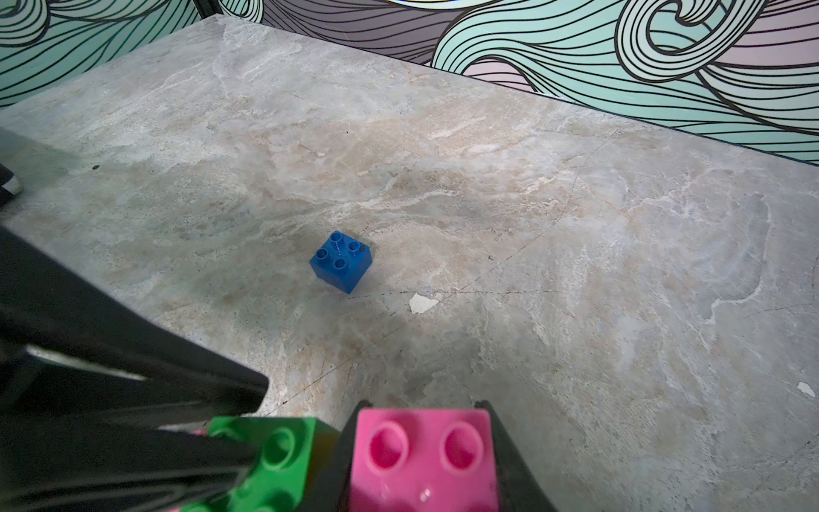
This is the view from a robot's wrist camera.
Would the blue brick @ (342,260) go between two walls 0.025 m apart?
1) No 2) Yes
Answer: 1
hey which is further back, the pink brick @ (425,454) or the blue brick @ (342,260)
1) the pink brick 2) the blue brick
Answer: 2
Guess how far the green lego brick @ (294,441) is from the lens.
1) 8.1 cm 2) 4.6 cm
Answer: 1
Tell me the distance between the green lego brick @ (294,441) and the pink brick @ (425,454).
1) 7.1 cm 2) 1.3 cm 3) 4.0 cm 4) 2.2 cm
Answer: 3
